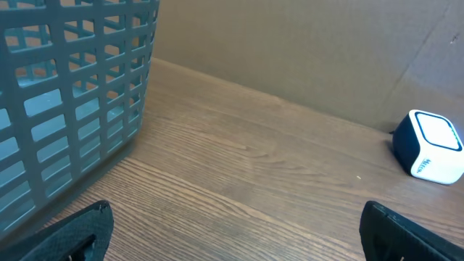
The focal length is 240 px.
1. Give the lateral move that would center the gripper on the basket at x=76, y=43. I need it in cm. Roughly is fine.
12 cm left
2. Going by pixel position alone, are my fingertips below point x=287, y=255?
no
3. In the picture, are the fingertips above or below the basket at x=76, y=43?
below
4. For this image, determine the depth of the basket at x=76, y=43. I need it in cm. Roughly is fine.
17 cm
